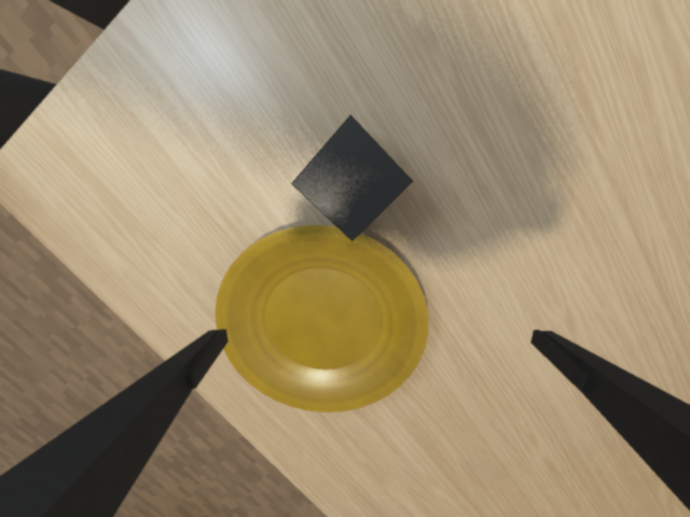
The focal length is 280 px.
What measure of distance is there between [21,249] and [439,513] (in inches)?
63.15

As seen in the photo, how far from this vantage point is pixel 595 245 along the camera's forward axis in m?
0.216

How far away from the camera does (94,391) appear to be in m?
1.301

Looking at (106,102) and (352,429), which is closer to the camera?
(106,102)

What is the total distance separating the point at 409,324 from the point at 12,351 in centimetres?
188.2

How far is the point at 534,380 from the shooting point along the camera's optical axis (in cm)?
25.7

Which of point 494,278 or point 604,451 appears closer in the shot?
point 494,278

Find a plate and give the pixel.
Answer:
(321, 319)

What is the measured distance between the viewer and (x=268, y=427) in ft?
0.956

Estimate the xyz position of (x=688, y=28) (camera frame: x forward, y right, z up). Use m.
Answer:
(0.171, 0.211, 0.141)

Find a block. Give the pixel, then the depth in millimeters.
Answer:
(352, 179), 161 millimeters

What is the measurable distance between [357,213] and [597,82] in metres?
0.181

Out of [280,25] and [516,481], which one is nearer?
[280,25]

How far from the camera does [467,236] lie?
0.717 ft

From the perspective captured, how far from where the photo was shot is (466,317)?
240 millimetres

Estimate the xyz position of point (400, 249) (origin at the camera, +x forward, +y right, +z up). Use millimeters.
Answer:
(224, 45, 7)

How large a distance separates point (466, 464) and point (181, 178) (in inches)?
15.18

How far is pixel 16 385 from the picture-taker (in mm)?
1311

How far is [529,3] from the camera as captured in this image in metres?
0.171
